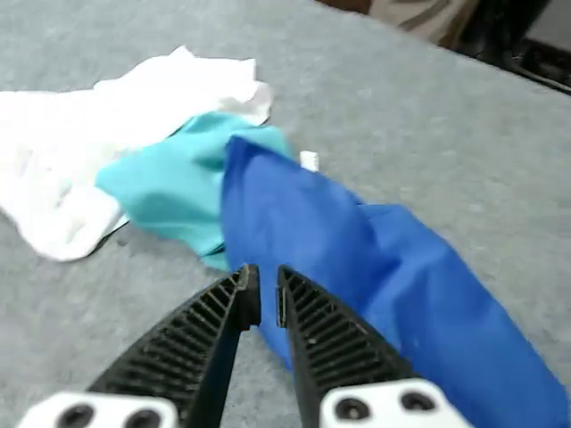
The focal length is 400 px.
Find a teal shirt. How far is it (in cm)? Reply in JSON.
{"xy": [165, 185], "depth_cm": 31.7}
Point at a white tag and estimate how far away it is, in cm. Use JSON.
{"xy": [308, 158], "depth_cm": 37.0}
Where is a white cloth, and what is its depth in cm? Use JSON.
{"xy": [60, 137], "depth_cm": 37.5}
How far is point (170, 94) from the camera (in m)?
0.407
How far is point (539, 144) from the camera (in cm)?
38.6
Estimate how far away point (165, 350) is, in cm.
9.2
